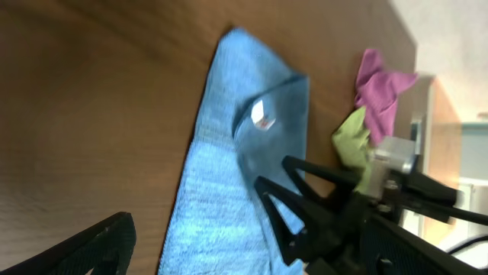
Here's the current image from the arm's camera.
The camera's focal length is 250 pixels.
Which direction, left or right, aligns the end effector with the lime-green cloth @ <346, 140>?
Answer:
right
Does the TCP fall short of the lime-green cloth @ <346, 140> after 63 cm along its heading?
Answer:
No
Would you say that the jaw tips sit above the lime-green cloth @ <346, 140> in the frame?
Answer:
No
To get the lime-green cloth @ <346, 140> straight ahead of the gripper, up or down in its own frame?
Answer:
Down
